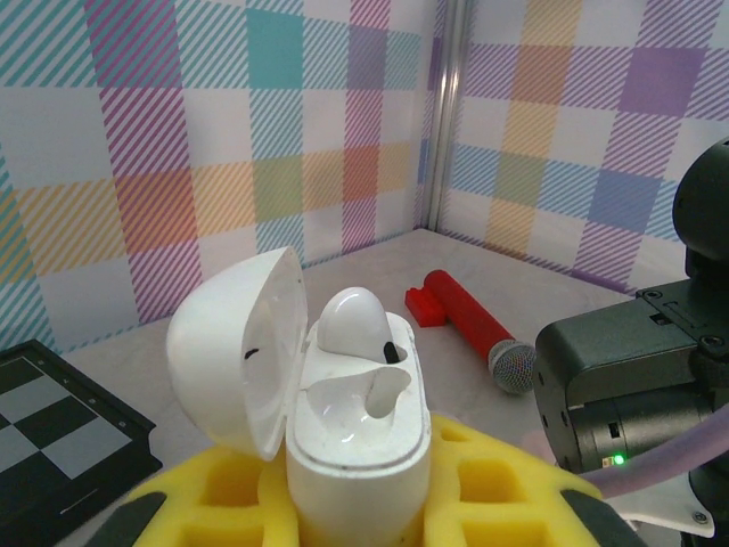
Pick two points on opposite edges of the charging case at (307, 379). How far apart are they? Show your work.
True size ≈ 4.4 cm
Endpoints: (212, 277), (422, 504)
Size in pixels = √((422 − 212)² + (504 − 277)²) = 309 px
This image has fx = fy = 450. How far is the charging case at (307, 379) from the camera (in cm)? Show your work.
Distance from the camera = focal length × true size ÷ size in pixels = 450 × 4.4 ÷ 309 = 6.4 cm
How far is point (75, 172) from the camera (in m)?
0.438
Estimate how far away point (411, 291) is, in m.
0.584
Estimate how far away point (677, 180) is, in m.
0.653
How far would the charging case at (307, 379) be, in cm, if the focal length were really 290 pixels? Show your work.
Distance from the camera = focal length × true size ÷ size in pixels = 290 × 4.4 ÷ 309 = 4.1 cm
